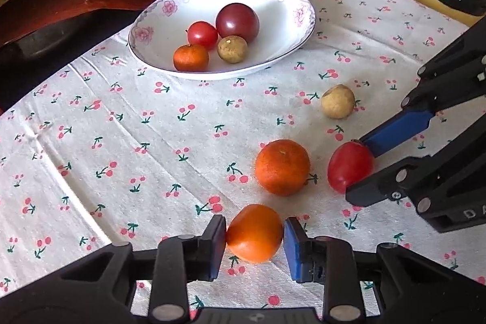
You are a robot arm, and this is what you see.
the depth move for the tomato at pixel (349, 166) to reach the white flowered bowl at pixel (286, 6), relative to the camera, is farther
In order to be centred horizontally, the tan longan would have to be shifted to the left.
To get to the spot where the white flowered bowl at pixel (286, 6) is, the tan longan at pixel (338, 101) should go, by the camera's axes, 3 cm to the left, 12 cm up and 8 cm forward.
